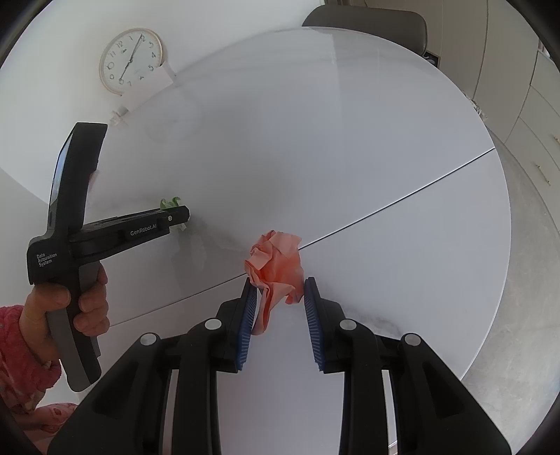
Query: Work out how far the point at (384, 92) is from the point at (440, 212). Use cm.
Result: 21.3 cm.
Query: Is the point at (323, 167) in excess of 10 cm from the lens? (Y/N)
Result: Y.
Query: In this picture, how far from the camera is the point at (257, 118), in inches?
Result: 11.4 in.
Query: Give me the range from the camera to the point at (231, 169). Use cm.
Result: 25.8 cm.
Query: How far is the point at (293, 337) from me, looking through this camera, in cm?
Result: 16.4 cm.
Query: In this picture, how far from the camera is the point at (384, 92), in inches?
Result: 9.9 in.
